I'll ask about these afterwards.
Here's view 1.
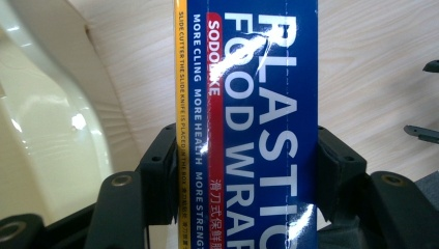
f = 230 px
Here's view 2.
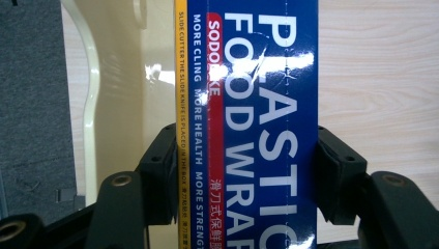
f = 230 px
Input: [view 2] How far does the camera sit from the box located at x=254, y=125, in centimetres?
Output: 8.4
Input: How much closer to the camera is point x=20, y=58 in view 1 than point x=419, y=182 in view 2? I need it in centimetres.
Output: 11.9
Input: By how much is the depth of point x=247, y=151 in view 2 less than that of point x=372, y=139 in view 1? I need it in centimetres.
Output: 28.9
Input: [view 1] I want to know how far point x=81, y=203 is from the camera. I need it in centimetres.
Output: 31.5
